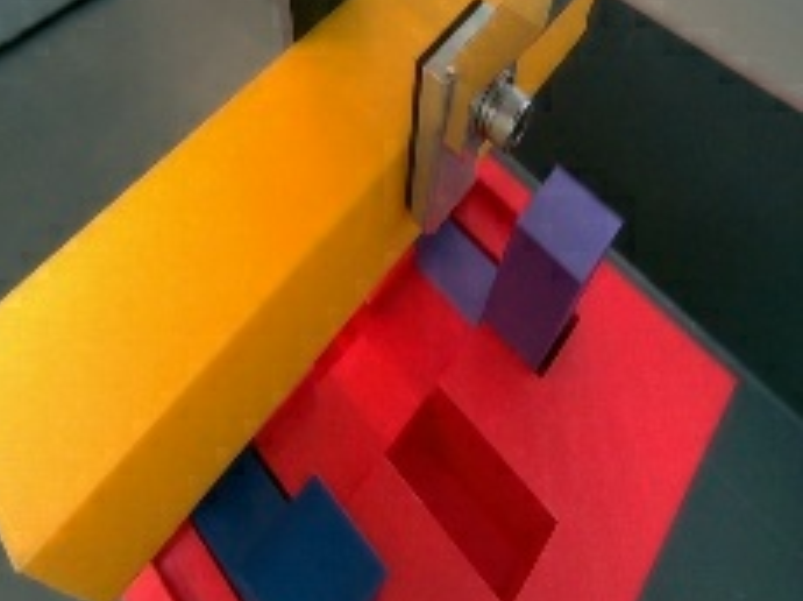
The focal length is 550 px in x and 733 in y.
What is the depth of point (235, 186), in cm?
11.3
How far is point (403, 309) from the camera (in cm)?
26.2
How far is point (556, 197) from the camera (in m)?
0.212
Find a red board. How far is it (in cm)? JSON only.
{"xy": [595, 459], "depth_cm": 22.3}
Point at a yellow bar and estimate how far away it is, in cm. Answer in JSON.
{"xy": [96, 403], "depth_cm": 9.2}
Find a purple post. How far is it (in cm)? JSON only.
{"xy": [556, 246], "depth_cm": 20.1}
